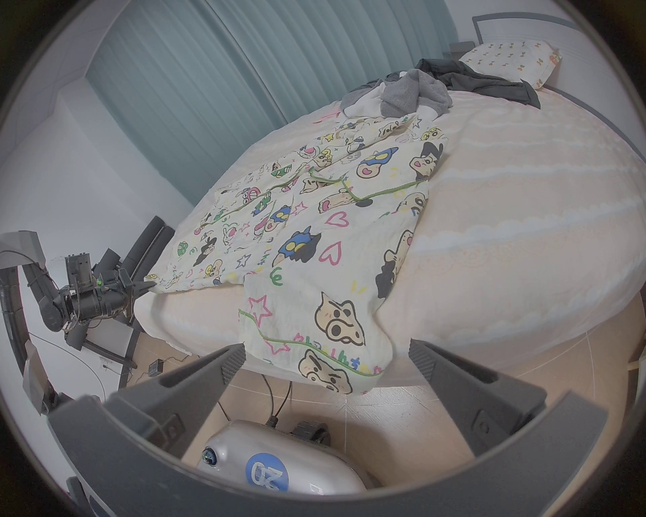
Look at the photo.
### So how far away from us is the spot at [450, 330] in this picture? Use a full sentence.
From the viewpoint of this photo, the spot at [450, 330] is 9.6 centimetres away.

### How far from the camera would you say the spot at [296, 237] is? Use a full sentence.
The distance from the camera to the spot at [296, 237] comes out to 18.8 centimetres.

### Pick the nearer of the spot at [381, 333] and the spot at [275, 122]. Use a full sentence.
When the spot at [381, 333] and the spot at [275, 122] are compared by distance to the camera, the closer is the spot at [381, 333].

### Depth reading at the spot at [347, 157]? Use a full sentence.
The scene depth at the spot at [347, 157] is 27.1 centimetres.

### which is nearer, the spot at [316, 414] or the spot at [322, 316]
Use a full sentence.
Of the two, the spot at [316, 414] and the spot at [322, 316], the one nearest the camera is the spot at [322, 316].

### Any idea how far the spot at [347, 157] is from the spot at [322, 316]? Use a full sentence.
The spot at [347, 157] and the spot at [322, 316] sit about 26.2 centimetres from each other.

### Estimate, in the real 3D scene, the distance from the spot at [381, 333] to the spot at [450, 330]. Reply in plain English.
Straight-line distance, the spot at [381, 333] to the spot at [450, 330]: 4.8 centimetres.

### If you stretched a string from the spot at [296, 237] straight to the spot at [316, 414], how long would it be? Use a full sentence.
A straight line from the spot at [296, 237] to the spot at [316, 414] would be 55.0 centimetres long.

